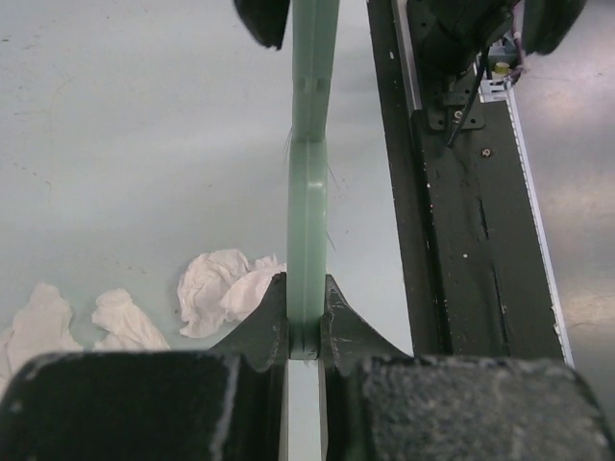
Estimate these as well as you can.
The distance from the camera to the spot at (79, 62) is 463 millimeters.
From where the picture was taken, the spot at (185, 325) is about 392 millimeters away.
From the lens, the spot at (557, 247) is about 431 millimeters away.
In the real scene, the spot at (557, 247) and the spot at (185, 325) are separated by 427 millimeters, point to point.
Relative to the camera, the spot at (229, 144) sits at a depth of 444 millimeters.
